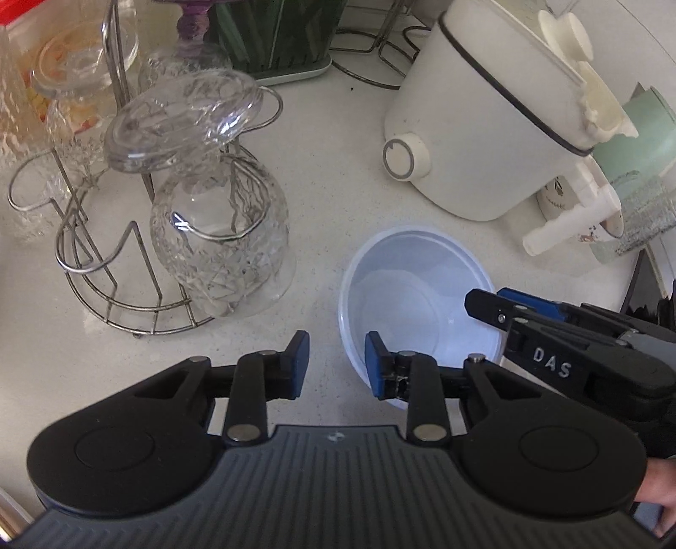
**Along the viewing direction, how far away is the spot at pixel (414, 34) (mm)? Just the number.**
397

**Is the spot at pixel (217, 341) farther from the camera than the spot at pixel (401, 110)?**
no

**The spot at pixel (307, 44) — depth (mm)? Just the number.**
259

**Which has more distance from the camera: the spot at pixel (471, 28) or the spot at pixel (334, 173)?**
spot at pixel (334, 173)

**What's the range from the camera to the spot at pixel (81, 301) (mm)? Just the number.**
163

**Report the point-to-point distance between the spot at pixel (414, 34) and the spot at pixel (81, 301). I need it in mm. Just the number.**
545

